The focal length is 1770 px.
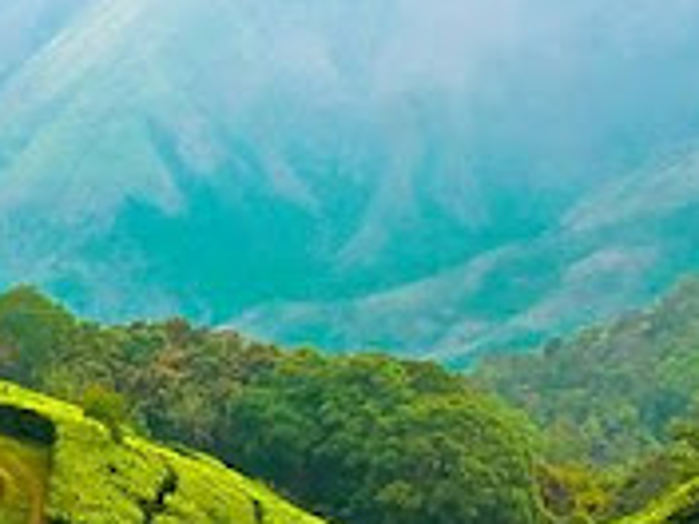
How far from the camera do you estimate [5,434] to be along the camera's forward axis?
56.7m

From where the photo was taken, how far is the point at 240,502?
59.6 m

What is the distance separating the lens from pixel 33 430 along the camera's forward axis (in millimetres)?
57050

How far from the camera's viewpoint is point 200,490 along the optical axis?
58652mm
